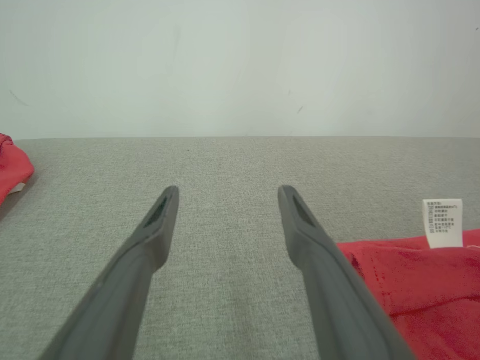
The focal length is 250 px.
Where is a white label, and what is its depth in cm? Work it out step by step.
Pixel: (442, 210)
Opposite edges: (442, 199), (443, 247)
Size in the image = sqrt((443 - 442)**2 + (247 - 199)**2) = 48 px
Real size ~ 3.1 cm
Distance = focal length * real size / size in the image = 250 * 3.1 / 48 = 16.1 cm
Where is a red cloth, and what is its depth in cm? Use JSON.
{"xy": [465, 297], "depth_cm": 15.3}
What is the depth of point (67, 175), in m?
0.264
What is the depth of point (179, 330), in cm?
13.9
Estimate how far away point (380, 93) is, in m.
0.535
